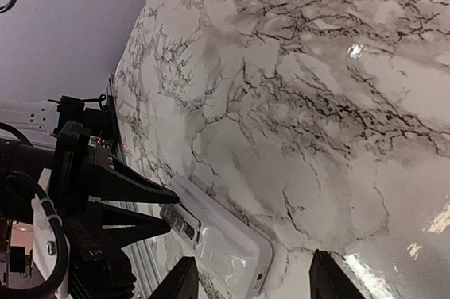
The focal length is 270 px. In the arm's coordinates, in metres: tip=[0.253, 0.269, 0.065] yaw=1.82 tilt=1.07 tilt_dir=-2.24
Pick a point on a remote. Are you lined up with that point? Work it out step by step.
Remote: at (254, 258)
Where the gripper would land, going straight down: (335, 247)
Gap right in the image ≈ -0.047 m
Gap up in the image ≈ -0.008 m
Image right, in the arm's axes = (cos(yaw), sin(yaw)) = (cos(1.82), sin(1.82)) = (-0.247, 0.969)
Image up, in the arm's axes = (-sin(yaw), cos(yaw)) = (-0.969, -0.247)
Move = gap right × image right + gap up × image up = -0.047 × (-0.247, 0.969) + (-0.008) × (-0.969, -0.247) = (0.019, -0.044) m
New position = tip + move = (0.253, 0.269) + (0.019, -0.044) = (0.272, 0.225) m
Length of the move = √(0.019² + (-0.044)²) = 0.048 m
Lined up (within 0.02 m)? 0.048 ≥ 0.02, so no
